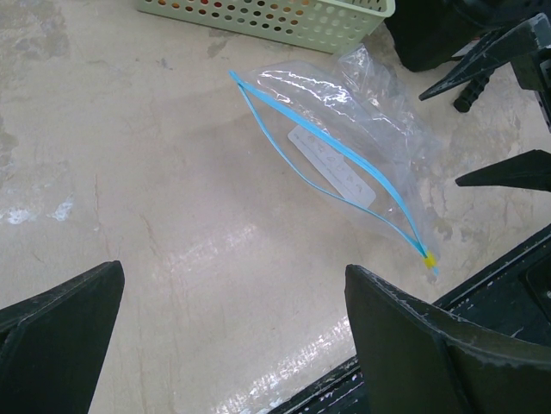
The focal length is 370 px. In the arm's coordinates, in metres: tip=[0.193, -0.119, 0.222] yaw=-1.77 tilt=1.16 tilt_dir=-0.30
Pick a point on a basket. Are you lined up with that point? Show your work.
Basket: pixel (320, 25)
Going straight down, the gripper lands at: (184, 303)
Gap right in the image ~ 0.131 m
Gap up in the image ~ 0.310 m
Image right, in the arm's axes = (cos(yaw), sin(yaw)) = (cos(-1.77), sin(-1.77)) = (-0.198, -0.980)
Image up, in the arm's axes = (-sin(yaw), cos(yaw)) = (0.980, -0.198)
Move = gap right * image right + gap up * image up = 0.131 * (-0.198, -0.980) + 0.310 * (0.980, -0.198) = (0.278, -0.190) m
Target = tip + move = (0.193, -0.119) + (0.278, -0.190) = (0.471, -0.309) m
Distance to move = sqrt(0.278**2 + (-0.190)**2) = 0.337 m
Lined up (within 0.02 m)? 0.337 >= 0.02, so no
